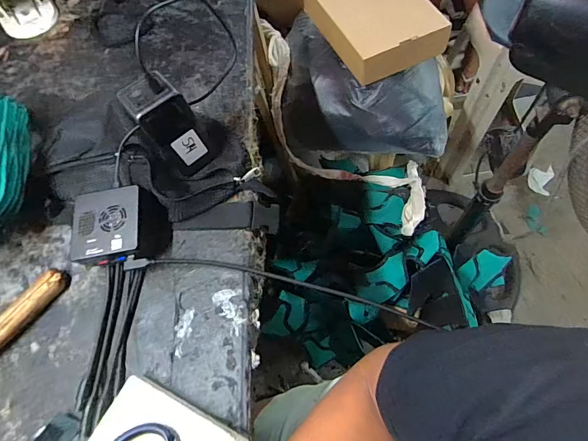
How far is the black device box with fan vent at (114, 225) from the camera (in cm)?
43.0
